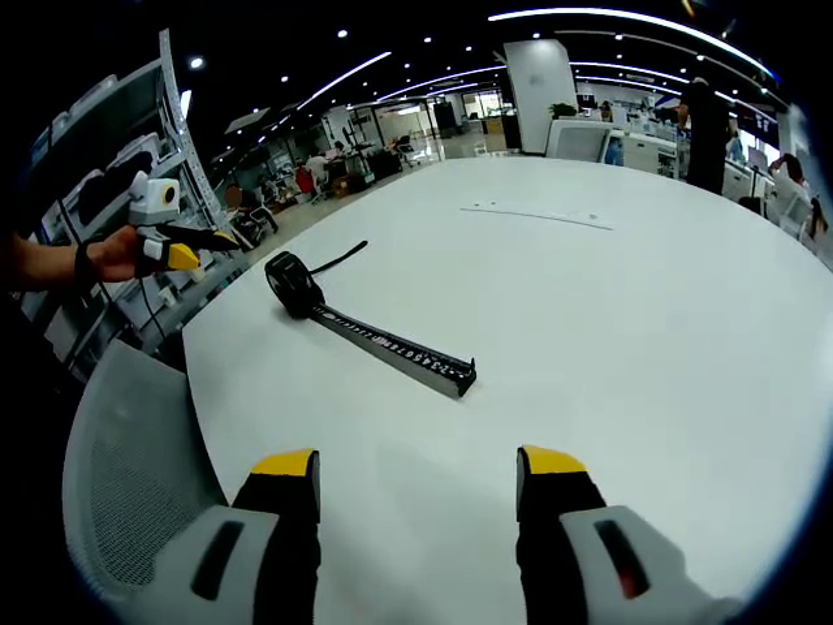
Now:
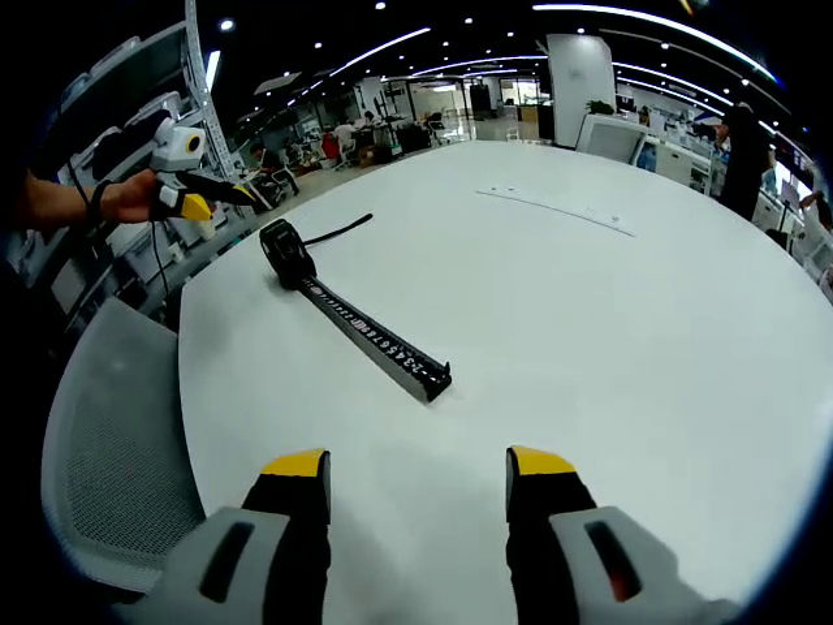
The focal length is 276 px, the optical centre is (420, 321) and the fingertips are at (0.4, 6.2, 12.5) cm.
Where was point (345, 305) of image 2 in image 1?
[361, 325]
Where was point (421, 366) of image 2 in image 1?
[447, 367]
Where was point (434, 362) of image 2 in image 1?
[458, 361]
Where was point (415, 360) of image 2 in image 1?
[441, 362]
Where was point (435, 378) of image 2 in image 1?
[463, 375]
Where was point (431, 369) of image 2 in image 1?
[457, 367]
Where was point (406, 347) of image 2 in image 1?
[430, 353]
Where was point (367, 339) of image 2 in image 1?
[392, 351]
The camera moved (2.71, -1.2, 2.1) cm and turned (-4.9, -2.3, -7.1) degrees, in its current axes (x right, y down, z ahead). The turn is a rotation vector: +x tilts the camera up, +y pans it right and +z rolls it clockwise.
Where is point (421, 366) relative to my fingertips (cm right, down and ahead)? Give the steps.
Same point in image 1: (447, 367)
Lens distortion: small
Corrected for the turn = (447, 367) rotated by (4.9, 2.3, 7.1) degrees = (453, 347)
Shift in x = 453 − 421 = 32 px
Pixels from centre = 453 − 420 = 33 px
Depth = (focal length × move right − pixels from centre × move ahead) ÷ shift = (276 × 2.71 − 33 × 2.1) ÷ 32 = (747.96 − 69.3) ÷ 32 = 678.66 ÷ 32 = 21.2 cm
Right of the camera = (x − centre x) × depth ÷ focal length = (421 − 420) × 21.2 ÷ 276 = 0.1 cm
Down from the camera = (y − centre y) × depth ÷ focal length = (366 − 321) × 21.2 ÷ 276 = 3.5 cm
From the fingertips = (right, down, depth) − fingertips = (0.1, 3.5, 21.2) − (0.4, 6.2, 12.5) = (-0.3, -2.7, 8.7) cm
Between the fingers? no
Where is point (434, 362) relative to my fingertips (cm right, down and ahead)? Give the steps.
Same point in image 1: (458, 361)
Lens distortion: small
Corrected for the turn = (458, 361) rotated by (4.9, 2.3, 7.1) degrees = (465, 342)
Shift in x = 465 − 434 = 31 px
Pixels from centre = 465 − 420 = 45 px
Depth = (focal length × move right − pixels from centre × move ahead) ÷ shift = (276 × 2.71 − 45 × 2.1) ÷ 31 = (747.96 − 94.5) ÷ 31 = 653.46 ÷ 31 = 21.1 cm
Right of the camera = (x − centre x) × depth ÷ focal length = (434 − 420) × 21.1 ÷ 276 = 1.1 cm
Down from the camera = (y − centre y) × depth ÷ focal length = (362 − 321) × 21.1 ÷ 276 = 3.1 cm
From the fingertips = (right, down, depth) − fingertips = (1.1, 3.1, 21.1) − (0.4, 6.2, 12.5) = (0.7, -3.1, 8.6) cm
Between the fingers? no
